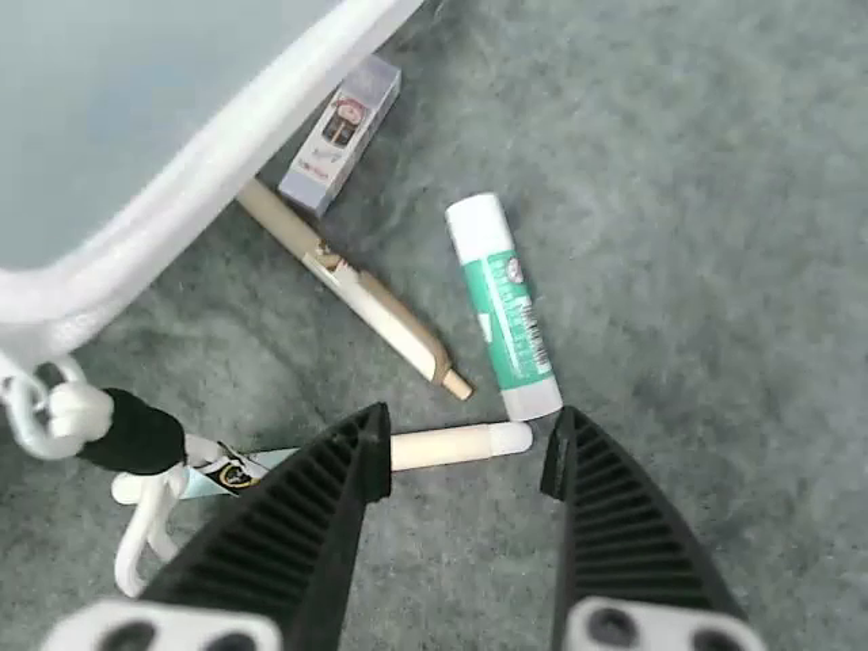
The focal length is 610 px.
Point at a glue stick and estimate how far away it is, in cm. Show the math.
Position in the image: (505, 305)
Endpoints: (469, 198), (539, 417)
Size in pixels = √((539 − 469)² + (417 − 198)²) = 230 px
Actual size ≈ 8.2 cm
Distance = focal length × actual size / size in pixels = 610 × 8.2 / 230 = 21.7 cm
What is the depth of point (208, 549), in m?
0.087
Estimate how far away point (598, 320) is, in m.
0.237
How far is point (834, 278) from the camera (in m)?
0.247
